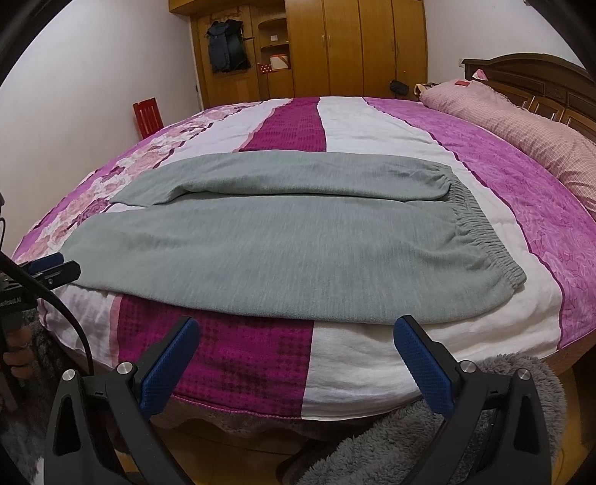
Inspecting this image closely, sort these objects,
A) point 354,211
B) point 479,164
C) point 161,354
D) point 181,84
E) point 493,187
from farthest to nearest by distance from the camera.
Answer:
point 181,84, point 479,164, point 493,187, point 354,211, point 161,354

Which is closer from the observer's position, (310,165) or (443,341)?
(443,341)

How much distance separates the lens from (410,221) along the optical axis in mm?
234

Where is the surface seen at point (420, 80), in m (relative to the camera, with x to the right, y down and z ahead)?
(1.476, -1.983, 2.067)

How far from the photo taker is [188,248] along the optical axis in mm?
223

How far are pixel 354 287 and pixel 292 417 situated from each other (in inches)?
4.43

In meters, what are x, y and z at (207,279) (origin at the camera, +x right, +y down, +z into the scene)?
(-0.076, 0.031, 0.185)

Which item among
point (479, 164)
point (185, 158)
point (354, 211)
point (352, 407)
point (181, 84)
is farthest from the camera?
point (181, 84)

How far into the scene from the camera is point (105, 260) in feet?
0.724

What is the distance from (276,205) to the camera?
0.268m

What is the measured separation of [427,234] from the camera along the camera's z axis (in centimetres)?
21.7

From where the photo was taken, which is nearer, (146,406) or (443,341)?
(146,406)

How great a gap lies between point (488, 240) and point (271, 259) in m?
0.238

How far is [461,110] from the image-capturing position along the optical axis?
0.832 meters

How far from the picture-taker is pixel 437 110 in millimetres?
1079

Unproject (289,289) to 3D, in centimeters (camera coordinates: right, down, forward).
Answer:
(-0.6, 3.5, 17.4)

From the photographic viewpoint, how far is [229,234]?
0.236m

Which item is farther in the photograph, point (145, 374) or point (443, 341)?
point (443, 341)

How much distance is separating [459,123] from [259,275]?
39.70 inches

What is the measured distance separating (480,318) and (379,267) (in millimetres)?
105

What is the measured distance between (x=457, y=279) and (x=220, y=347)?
205 mm

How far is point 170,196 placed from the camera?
31.0 cm

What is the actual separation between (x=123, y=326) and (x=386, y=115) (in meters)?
0.898
